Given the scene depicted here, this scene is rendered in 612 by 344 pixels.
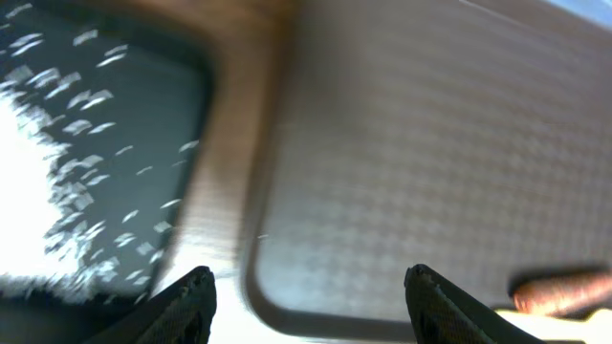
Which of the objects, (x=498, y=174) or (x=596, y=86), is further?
(x=596, y=86)

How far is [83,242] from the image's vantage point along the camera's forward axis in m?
0.198

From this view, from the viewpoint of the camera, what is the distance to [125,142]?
0.662 ft

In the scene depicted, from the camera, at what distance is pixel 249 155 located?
224 millimetres

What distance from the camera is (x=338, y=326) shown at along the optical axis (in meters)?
0.243

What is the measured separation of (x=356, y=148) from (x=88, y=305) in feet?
0.698

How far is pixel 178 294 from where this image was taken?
72 mm

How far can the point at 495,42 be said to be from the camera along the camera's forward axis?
0.876ft

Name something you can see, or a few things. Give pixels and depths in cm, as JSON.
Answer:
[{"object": "carrot", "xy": [564, 289], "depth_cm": 26.9}]

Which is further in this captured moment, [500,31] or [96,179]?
[500,31]

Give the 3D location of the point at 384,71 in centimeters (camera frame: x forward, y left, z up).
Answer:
(24.3, -6.0, 8.0)

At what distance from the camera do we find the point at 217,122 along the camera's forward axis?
21.7cm

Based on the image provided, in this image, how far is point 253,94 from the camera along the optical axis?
0.223 meters

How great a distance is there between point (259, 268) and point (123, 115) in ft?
0.458

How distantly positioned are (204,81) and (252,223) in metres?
0.104

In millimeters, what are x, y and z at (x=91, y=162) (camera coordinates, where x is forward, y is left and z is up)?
(197, 139, 6)

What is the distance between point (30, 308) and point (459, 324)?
24.1 cm

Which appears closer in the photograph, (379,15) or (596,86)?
(379,15)
